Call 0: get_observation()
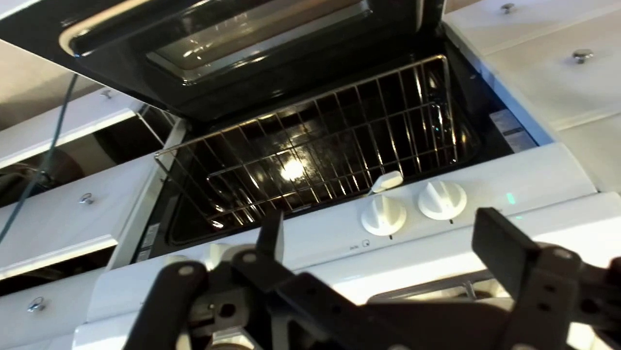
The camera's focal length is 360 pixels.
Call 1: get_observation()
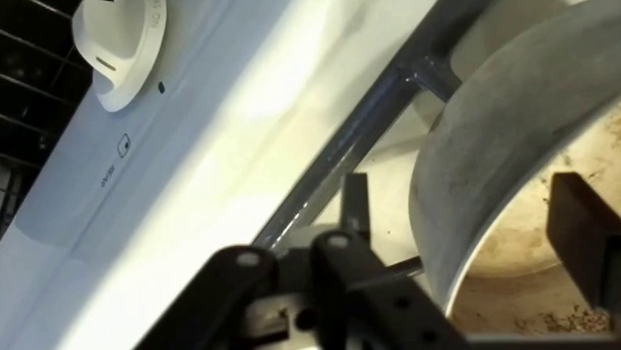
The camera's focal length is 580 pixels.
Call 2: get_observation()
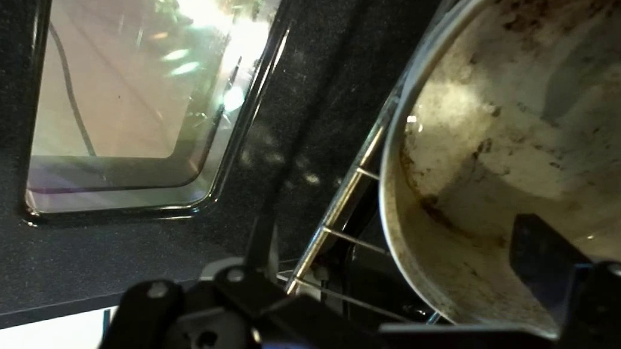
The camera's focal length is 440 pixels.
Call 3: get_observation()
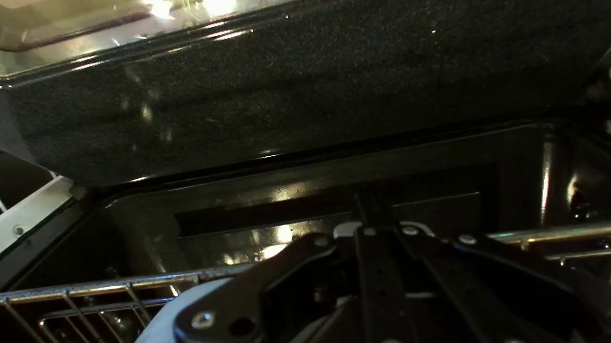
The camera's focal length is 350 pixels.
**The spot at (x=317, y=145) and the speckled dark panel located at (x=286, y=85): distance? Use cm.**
~11 centimetres

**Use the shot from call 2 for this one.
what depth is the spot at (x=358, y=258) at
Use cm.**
56 centimetres.

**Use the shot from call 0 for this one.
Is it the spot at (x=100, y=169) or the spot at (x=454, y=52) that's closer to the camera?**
I'd say the spot at (x=454, y=52).

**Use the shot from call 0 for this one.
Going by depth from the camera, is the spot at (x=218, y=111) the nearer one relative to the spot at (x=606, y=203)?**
No

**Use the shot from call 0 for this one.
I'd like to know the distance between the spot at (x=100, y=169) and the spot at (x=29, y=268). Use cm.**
Roughly 54 centimetres in a straight line.

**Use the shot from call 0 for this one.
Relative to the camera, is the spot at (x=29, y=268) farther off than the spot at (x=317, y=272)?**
Yes

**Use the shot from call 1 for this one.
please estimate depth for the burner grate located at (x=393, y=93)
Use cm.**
Estimated at 23 centimetres.

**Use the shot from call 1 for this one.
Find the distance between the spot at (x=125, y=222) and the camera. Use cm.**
It's roughly 25 centimetres from the lens.

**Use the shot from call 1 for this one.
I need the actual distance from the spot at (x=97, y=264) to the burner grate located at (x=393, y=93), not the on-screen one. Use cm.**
I get 15 centimetres.

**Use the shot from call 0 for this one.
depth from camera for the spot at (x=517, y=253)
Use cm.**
Estimated at 13 centimetres.

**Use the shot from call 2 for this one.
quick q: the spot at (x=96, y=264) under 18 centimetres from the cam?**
No

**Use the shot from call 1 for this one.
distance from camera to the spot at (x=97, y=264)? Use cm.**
Its depth is about 26 centimetres.

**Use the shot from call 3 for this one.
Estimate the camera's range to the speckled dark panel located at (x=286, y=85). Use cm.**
It's about 29 centimetres away.

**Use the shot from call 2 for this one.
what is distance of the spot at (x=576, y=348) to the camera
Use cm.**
About 8 centimetres.

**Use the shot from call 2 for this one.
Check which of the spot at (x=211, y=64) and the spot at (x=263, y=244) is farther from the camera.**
The spot at (x=211, y=64) is further away.

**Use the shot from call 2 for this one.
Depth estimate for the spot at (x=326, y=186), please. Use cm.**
Approximately 44 centimetres.

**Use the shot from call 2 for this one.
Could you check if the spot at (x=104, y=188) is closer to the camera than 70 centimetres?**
Yes

